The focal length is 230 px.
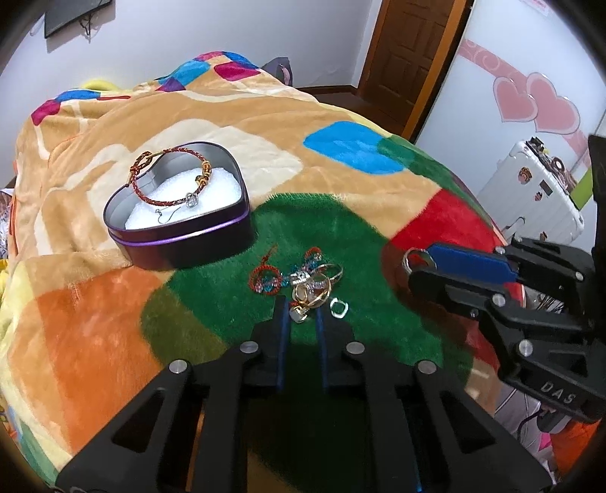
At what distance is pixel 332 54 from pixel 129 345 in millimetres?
2097

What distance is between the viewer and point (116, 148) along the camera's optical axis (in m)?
0.178

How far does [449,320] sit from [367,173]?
13.5 centimetres

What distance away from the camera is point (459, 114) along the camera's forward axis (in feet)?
2.486

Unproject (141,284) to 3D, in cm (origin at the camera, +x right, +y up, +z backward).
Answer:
(-9.9, -2.5, -11.6)

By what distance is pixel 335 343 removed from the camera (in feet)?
0.270

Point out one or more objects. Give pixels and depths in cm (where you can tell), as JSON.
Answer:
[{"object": "patchwork plush blanket", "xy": [95, 322]}, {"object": "loose silver ring", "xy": [338, 308]}, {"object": "red braided bracelet", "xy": [150, 195]}, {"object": "silver band ring", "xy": [405, 263]}, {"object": "wooden door", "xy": [409, 49]}, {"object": "purple heart-shaped tin", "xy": [182, 235], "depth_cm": 10.9}]

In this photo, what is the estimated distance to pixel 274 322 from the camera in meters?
0.094

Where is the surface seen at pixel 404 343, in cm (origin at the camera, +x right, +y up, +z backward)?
(5.5, -5.4, -11.1)

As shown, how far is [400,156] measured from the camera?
0.745ft

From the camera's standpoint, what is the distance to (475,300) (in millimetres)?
81

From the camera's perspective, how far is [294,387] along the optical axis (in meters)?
0.095

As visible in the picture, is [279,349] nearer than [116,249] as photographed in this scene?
Yes

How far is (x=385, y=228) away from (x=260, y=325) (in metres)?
0.106

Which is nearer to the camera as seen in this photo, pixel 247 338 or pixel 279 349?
pixel 279 349

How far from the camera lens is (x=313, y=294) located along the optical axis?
123 millimetres

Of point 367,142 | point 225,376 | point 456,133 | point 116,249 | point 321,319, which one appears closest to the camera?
point 225,376

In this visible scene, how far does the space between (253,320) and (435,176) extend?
225 millimetres
